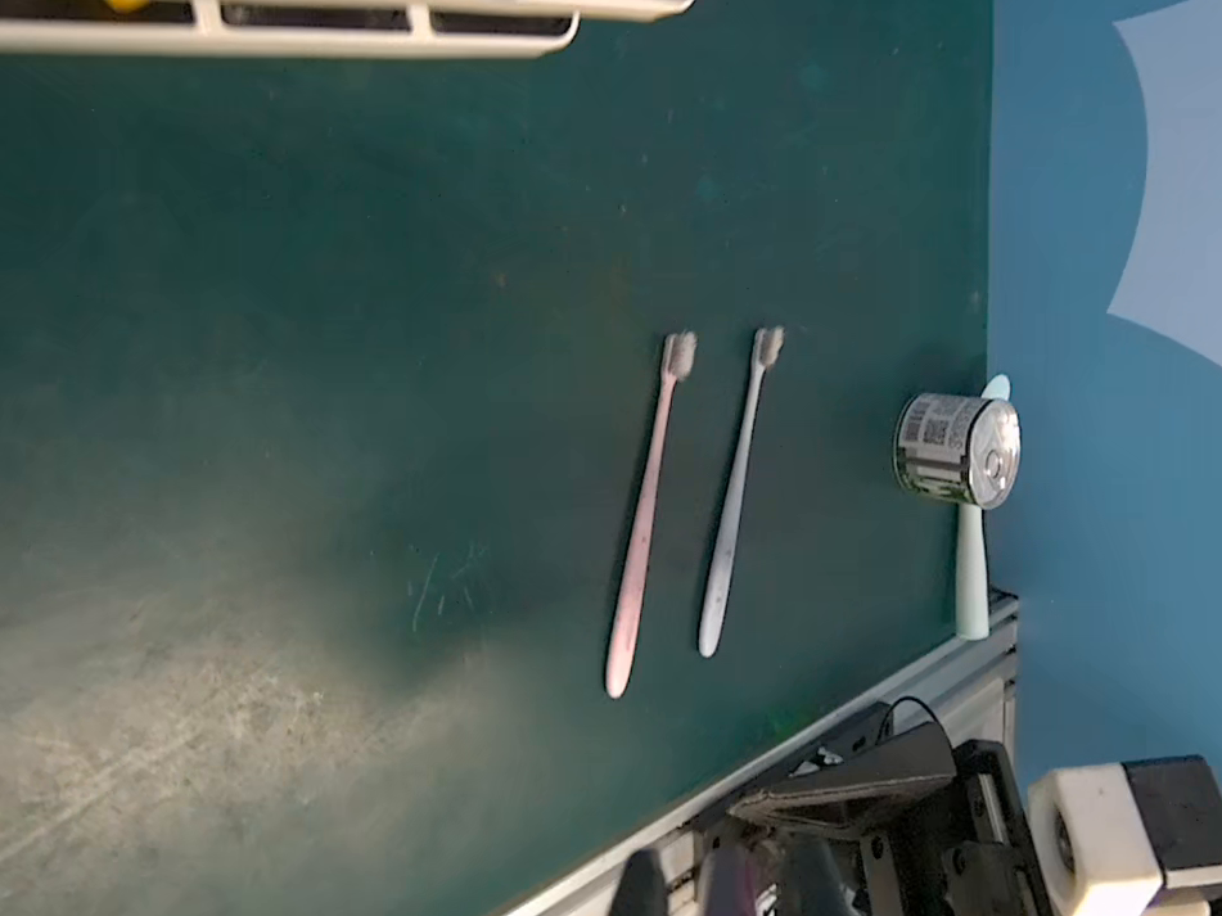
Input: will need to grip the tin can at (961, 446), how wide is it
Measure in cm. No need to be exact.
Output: around 9 centimetres
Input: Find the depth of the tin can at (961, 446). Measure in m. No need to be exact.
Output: around 0.60 metres
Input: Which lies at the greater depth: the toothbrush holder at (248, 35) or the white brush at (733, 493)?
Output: the white brush
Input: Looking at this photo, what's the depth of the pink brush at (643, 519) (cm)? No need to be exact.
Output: around 46 centimetres
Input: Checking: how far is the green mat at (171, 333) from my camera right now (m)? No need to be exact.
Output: around 0.30 metres
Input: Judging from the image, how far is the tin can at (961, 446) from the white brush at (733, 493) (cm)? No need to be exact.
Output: around 18 centimetres
